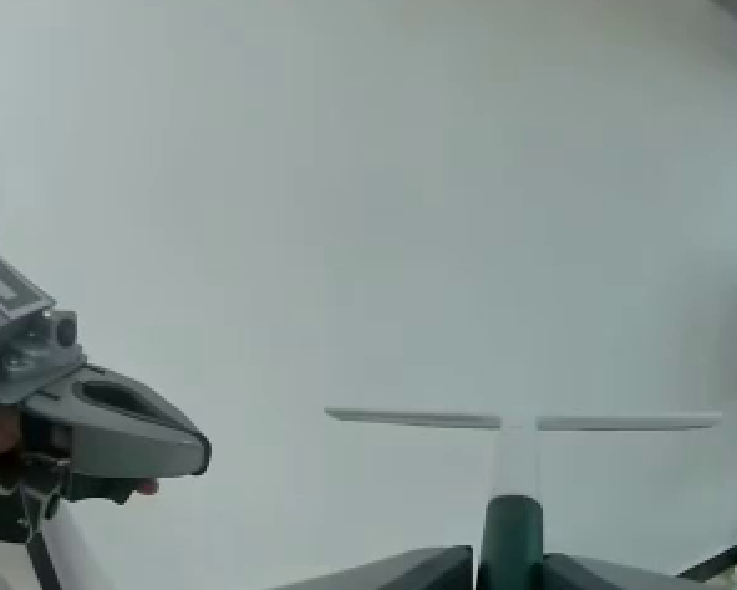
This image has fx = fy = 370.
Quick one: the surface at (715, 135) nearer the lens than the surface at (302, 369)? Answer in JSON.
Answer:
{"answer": false}
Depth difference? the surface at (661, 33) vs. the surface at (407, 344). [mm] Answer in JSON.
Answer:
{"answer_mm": 134}
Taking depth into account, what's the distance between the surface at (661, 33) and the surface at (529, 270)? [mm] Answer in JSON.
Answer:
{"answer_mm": 1085}
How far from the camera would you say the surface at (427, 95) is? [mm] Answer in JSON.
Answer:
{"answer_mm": 886}
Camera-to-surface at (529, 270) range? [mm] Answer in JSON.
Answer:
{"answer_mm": 866}
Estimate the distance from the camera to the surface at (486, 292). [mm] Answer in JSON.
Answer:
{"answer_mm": 855}
